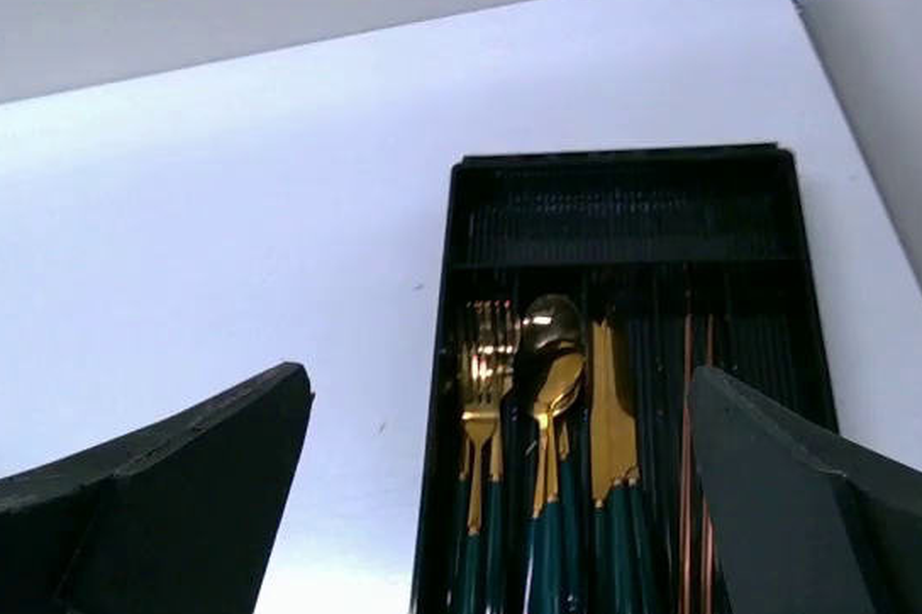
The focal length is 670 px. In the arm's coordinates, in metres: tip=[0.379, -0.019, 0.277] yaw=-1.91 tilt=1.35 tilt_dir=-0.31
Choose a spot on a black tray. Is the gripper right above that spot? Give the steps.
Black tray: at (626, 207)
Going straight down, the gripper lands at: (573, 533)
Gap right in the image: about 0.043 m
Gap up in the image: about 0.204 m
Image right, in the arm's axes = (cos(yaw), sin(yaw)) = (cos(-1.91), sin(-1.91)) = (-0.333, -0.943)
Image up, in the arm's axes = (-sin(yaw), cos(yaw)) = (0.943, -0.333)
Move = gap right * image right + gap up * image up = 0.043 * (-0.333, -0.943) + 0.204 * (0.943, -0.333) = (0.178, -0.108) m
Target = tip + move = (0.379, -0.019) + (0.178, -0.108) = (0.557, -0.127) m
Distance to move = sqrt(0.178^2 + (-0.108)^2) = 0.208 m
Lined up (within 0.02 m)? 0.208 >= 0.02, so no
